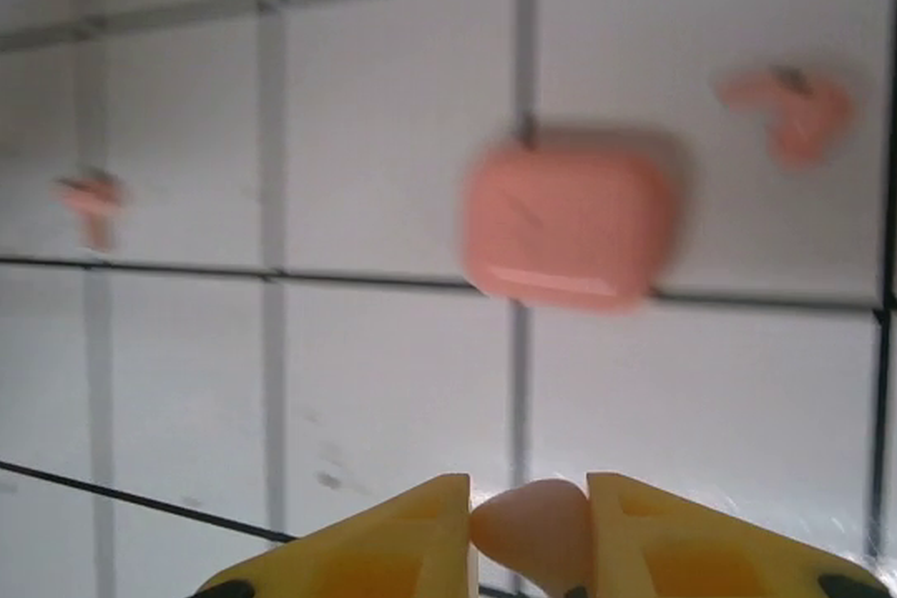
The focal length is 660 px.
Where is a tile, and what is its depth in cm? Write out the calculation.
Position in the image: (643, 32)
Opposite edges: (539, 100), (884, 112)
Size in pixels = √((884 - 539)² + (112 - 100)²) = 345 px
Physical size ≈ 9.2 cm
Depth = focal length · physical size / size in pixels = 660 · 9.2 / 345 = 17.6 cm
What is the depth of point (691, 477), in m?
0.186
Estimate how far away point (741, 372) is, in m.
0.179
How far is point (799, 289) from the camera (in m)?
0.172
